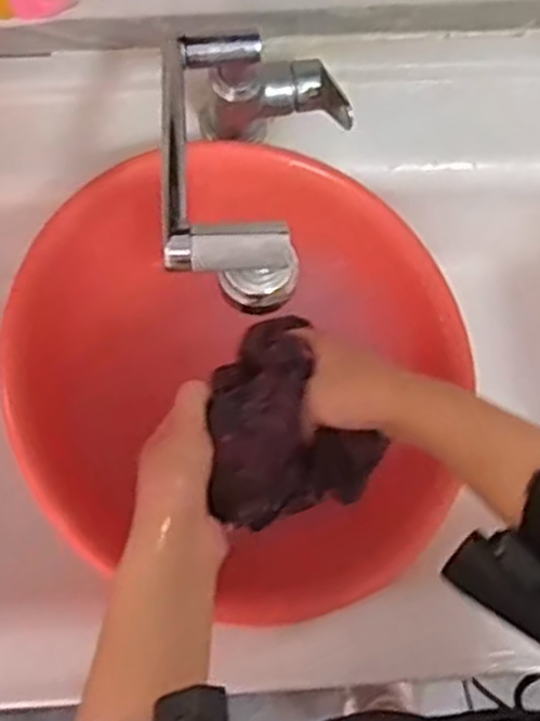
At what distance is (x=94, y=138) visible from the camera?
2.390 ft

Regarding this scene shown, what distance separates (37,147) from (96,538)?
0.349 metres

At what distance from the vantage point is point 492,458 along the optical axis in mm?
486

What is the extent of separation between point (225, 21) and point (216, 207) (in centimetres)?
16.0

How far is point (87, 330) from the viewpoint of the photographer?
1.977 ft

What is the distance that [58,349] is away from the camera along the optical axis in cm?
58.9

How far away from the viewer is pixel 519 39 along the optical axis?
0.710m

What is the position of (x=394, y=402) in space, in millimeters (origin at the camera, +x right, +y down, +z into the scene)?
(77, 25, 520)

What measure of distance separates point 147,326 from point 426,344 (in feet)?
0.775

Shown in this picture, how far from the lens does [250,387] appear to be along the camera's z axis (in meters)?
0.537

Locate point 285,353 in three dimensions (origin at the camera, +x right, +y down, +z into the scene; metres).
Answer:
(0.010, -0.005, 0.558)

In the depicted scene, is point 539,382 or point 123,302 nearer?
point 123,302

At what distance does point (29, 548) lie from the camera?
710 mm

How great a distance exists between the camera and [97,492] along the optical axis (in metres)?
0.583

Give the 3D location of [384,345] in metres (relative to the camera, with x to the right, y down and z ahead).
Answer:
(0.096, -0.013, 0.700)

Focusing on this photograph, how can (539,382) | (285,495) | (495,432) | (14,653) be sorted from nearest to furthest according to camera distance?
(495,432)
(285,495)
(14,653)
(539,382)

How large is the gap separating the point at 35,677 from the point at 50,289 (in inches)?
12.00

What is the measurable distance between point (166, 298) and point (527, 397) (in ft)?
1.128

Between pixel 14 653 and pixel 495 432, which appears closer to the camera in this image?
pixel 495 432

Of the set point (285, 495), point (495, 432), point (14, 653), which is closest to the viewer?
point (495, 432)

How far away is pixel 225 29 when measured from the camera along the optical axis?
67.7 centimetres

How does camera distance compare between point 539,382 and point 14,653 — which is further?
point 539,382

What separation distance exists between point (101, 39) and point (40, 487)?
0.390 metres
